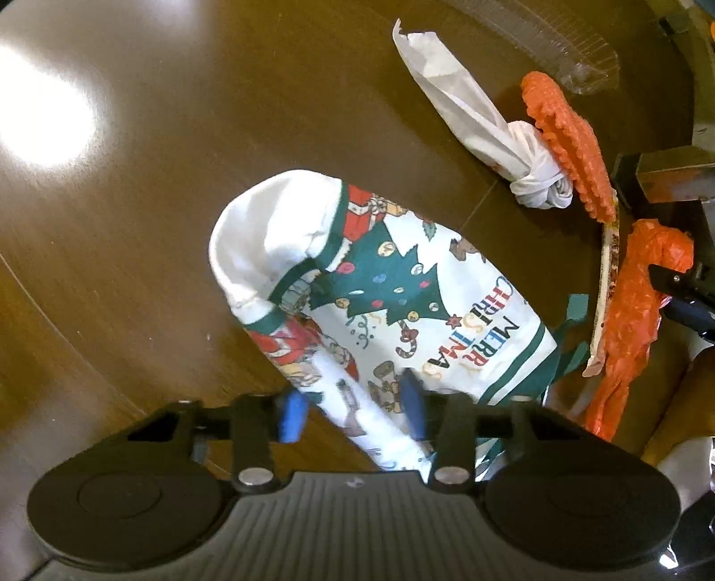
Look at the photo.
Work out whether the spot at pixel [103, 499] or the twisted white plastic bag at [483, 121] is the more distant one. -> the twisted white plastic bag at [483, 121]
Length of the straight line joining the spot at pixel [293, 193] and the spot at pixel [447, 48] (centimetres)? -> 13.4 centimeters
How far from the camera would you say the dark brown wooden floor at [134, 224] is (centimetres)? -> 15.2 centimeters
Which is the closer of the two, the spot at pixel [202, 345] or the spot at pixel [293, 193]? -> the spot at pixel [293, 193]
